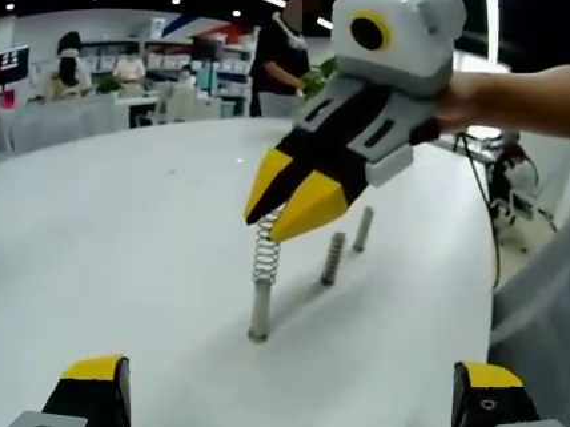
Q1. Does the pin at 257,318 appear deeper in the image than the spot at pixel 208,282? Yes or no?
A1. No

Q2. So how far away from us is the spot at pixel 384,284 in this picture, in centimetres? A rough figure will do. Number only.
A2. 29

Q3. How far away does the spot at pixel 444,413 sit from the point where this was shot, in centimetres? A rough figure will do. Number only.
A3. 15

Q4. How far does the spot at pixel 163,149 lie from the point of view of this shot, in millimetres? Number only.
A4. 708

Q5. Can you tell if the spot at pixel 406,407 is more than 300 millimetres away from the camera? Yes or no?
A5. No

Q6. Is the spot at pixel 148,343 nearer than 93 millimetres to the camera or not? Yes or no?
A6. No

